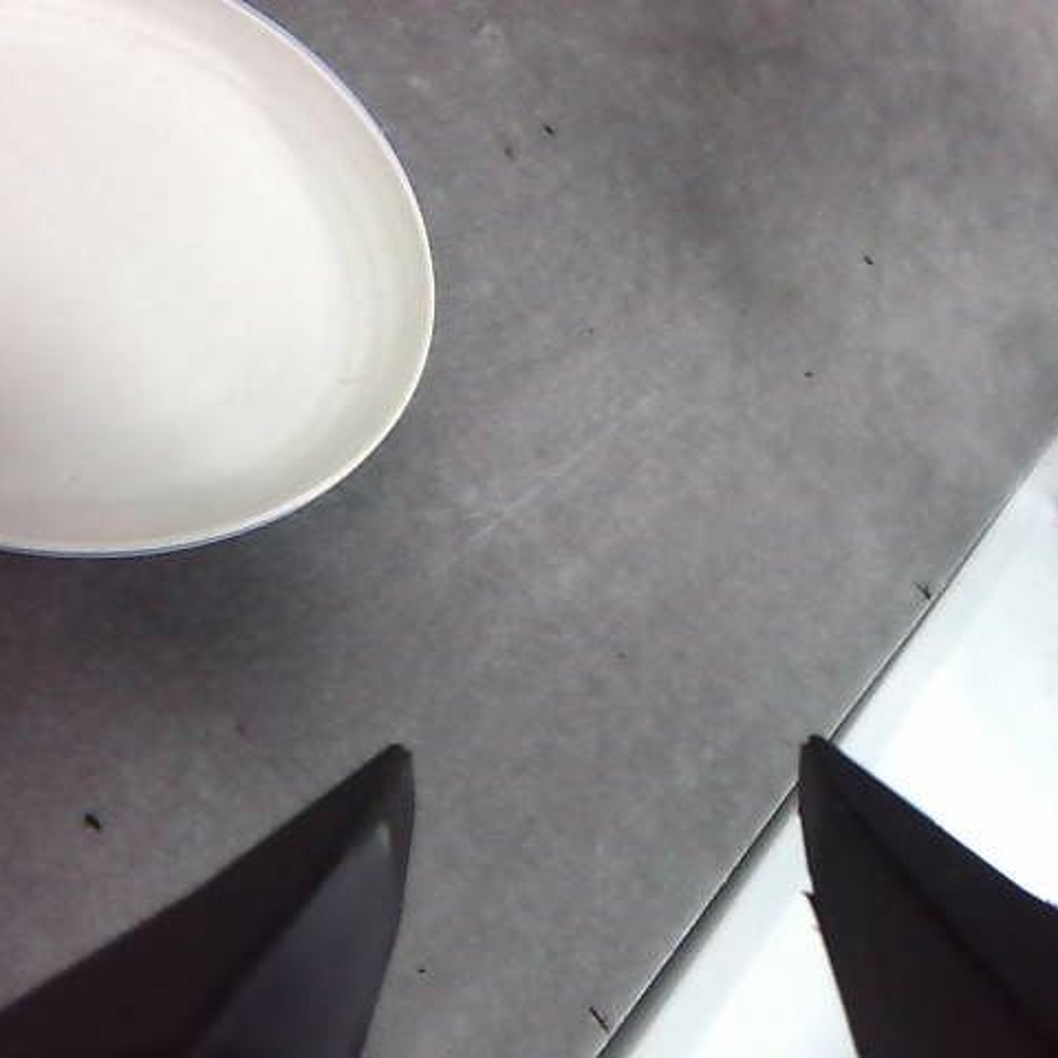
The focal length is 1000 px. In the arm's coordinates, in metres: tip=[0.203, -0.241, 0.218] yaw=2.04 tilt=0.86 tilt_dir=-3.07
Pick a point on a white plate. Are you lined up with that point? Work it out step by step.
White plate: pixel (111, 263)
Spot straight below the gripper: (333, 891)
Gap right in the picture: about -0.088 m
Gap up in the picture: about 0.174 m
Picture right, in the arm's axes = (cos(yaw), sin(yaw)) = (cos(2.04), sin(2.04)) = (-0.452, 0.892)
Picture up, in the arm's axes = (-sin(yaw), cos(yaw)) = (-0.892, -0.452)
Move = gap right * picture right + gap up * picture up = -0.088 * (-0.452, 0.892) + 0.174 * (-0.892, -0.452) = (-0.115, -0.157) m
Goal = tip + move = (0.203, -0.241) + (-0.115, -0.157) = (0.088, -0.398) m
Distance to move = sqrt((-0.115)^2 + (-0.157)^2) = 0.195 m
Lined up (within 0.02 m)? 0.195 >= 0.02, so no
